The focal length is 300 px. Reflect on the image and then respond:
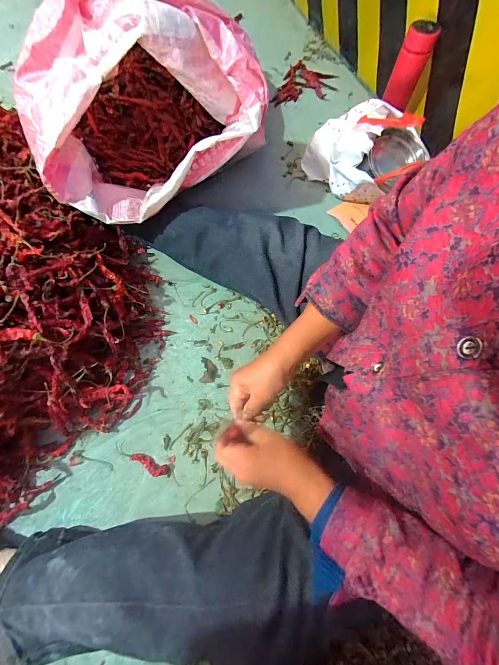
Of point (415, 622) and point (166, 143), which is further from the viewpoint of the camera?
point (166, 143)

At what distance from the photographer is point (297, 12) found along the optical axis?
106.2 centimetres

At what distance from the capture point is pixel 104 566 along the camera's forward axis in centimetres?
37.3

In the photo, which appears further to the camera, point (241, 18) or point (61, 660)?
point (241, 18)

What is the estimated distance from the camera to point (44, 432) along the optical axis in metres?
0.51

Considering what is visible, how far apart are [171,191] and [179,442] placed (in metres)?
0.44

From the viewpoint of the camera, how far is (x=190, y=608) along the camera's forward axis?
323mm

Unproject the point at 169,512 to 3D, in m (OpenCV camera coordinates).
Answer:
(-0.128, 0.288, 0.472)

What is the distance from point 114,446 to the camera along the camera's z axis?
1.664 feet

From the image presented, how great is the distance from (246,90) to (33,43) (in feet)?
1.02

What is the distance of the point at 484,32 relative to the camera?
23.00 inches

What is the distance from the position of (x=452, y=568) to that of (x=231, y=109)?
0.75 metres

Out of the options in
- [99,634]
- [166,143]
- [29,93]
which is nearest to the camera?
[99,634]

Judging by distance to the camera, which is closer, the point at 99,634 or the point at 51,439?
the point at 99,634

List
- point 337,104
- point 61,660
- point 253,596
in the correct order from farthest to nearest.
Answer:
point 337,104
point 61,660
point 253,596

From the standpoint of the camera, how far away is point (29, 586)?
1.224 ft

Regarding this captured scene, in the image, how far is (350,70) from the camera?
36.60 inches

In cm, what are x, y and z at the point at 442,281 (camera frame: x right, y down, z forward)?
(13.9, -3.7, 21.3)

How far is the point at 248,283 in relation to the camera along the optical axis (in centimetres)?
53.3

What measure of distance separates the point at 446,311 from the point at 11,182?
0.70 metres

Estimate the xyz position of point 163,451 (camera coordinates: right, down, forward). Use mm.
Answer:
(-148, 204, 506)

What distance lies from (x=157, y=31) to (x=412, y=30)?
1.836 feet

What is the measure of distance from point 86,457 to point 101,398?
0.329 ft
